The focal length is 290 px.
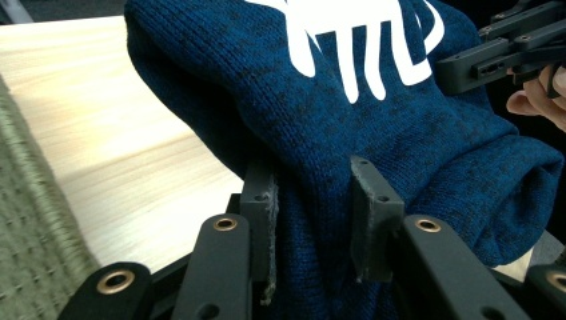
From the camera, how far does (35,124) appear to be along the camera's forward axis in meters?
0.268

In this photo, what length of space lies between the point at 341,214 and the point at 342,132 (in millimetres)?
26

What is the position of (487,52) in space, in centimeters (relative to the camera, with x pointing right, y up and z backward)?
(12.3, 6.5, -17.3)

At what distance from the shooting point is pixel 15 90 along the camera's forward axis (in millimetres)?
283

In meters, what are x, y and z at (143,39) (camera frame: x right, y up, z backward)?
(-0.040, 0.035, -0.083)

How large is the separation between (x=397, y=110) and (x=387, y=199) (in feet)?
0.281

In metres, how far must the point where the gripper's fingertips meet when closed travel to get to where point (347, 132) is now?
0.027

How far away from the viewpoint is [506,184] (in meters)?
0.130

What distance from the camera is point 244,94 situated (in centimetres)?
7.8

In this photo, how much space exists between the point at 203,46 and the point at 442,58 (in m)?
0.167

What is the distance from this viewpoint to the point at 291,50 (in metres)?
0.089

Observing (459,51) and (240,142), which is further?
(459,51)

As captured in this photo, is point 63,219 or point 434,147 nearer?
point 434,147

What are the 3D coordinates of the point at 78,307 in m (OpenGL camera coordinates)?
(-0.035, -0.025, -0.049)

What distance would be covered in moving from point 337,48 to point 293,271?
0.086 metres

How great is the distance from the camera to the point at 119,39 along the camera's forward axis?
374mm

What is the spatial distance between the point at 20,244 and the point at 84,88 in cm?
17.5

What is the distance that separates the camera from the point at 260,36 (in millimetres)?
84

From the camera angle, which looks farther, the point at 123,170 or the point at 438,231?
the point at 123,170

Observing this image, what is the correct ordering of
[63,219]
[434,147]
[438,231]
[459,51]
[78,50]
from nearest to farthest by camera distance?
[438,231] < [434,147] < [459,51] < [63,219] < [78,50]

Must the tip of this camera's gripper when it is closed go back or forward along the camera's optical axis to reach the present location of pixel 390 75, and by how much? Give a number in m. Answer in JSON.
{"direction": "forward", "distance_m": 0.033}

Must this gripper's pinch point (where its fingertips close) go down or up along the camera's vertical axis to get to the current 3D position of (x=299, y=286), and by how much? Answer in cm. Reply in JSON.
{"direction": "down", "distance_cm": 2.9}

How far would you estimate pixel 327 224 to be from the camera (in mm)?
88

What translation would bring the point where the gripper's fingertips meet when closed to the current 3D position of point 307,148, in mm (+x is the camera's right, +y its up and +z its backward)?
(-3, 11, 30)

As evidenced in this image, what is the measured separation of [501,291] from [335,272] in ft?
0.166

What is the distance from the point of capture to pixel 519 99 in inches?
9.52

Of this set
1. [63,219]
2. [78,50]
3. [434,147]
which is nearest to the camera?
[434,147]
